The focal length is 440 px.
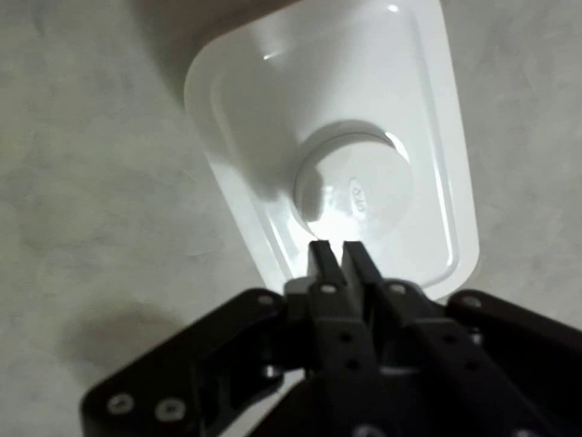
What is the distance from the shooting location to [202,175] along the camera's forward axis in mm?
353

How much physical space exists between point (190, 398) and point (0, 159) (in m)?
0.313

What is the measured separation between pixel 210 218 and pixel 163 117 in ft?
0.300

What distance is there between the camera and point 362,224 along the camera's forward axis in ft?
0.672

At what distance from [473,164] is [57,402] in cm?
45.5

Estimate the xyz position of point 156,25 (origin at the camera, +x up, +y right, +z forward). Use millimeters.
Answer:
(131, -92, 299)

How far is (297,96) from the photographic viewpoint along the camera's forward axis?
0.599 feet

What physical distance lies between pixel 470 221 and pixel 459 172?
29 mm

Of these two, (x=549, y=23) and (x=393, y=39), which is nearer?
(x=393, y=39)

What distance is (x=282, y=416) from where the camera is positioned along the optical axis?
8.5cm

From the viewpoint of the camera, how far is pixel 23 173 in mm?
325

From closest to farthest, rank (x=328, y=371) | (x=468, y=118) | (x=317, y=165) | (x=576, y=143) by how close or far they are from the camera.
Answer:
(x=328, y=371), (x=317, y=165), (x=468, y=118), (x=576, y=143)

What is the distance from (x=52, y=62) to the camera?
29.5 centimetres

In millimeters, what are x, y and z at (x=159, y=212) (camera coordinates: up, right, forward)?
(5, -108, 360)

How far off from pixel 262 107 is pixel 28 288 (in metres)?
0.302

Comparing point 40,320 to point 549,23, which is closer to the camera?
point 549,23

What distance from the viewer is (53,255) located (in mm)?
359

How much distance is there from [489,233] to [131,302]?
339 mm

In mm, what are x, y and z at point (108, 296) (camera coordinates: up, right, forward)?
(-70, -162, 387)

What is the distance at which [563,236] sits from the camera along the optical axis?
454 millimetres

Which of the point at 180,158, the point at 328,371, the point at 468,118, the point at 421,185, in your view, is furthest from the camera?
the point at 468,118

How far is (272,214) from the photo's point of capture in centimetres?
20.4

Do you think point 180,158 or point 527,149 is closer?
point 180,158
